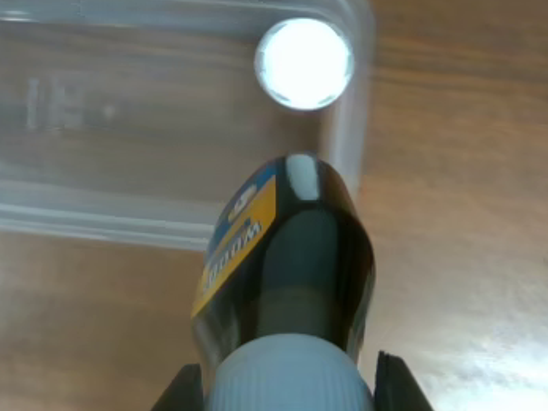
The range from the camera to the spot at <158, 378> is 37.6 centimetres.
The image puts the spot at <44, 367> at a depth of 38.2 centimetres.
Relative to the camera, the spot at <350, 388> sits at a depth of 7.9 centimetres.
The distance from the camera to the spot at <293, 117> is 34.2 centimetres.
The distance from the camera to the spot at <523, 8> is 32.3 centimetres.
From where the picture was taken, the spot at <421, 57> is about 33.1 centimetres away.
